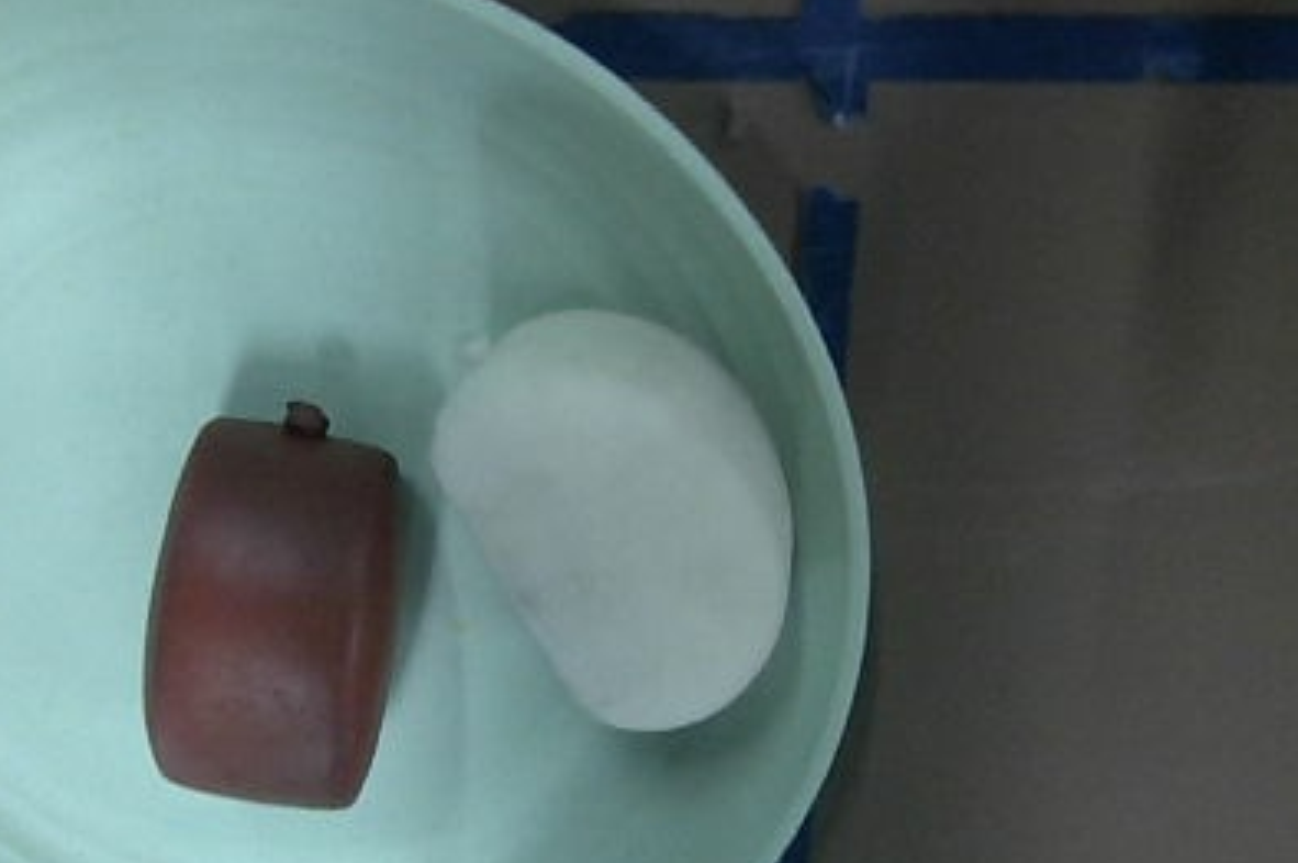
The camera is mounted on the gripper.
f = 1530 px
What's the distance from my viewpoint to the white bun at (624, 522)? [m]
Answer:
Roughly 0.220 m.
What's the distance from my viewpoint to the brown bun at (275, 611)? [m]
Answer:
Roughly 0.226 m.
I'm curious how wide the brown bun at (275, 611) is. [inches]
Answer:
Roughly 1.4 in.
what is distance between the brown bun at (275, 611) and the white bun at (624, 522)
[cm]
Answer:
Roughly 5.3 cm.
